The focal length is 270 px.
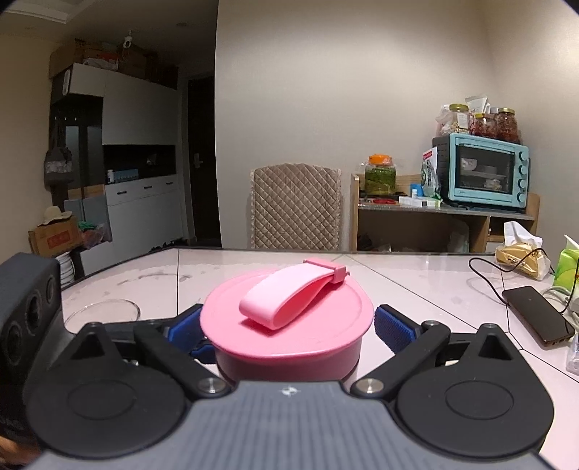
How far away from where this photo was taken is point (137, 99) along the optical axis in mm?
1997

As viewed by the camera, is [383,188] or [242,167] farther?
[242,167]

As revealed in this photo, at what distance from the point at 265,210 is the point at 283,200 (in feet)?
0.32

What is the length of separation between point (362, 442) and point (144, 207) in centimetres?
275.0

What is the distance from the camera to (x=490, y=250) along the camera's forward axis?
0.91 metres

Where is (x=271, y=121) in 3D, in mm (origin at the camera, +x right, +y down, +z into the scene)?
(-101, -634, 1288)

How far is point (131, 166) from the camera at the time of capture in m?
2.32

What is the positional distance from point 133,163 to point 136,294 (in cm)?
250.6

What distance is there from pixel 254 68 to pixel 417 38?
0.90m

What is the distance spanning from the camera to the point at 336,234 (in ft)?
4.03

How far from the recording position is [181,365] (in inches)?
2.51

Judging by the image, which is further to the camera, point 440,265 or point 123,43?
point 123,43

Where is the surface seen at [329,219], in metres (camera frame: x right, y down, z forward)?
(0.174, -0.116, 1.221)

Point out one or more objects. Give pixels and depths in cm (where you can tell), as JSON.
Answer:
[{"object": "clear glass dish", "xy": [103, 313]}, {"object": "flat pink loop strap", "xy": [290, 293], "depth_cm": 11.4}, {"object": "black phone", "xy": [537, 318]}]

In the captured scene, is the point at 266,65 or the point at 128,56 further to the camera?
the point at 128,56

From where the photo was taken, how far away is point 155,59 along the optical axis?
2048 mm

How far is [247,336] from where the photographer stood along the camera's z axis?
10.6 cm

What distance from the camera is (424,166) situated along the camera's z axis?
1.07 metres
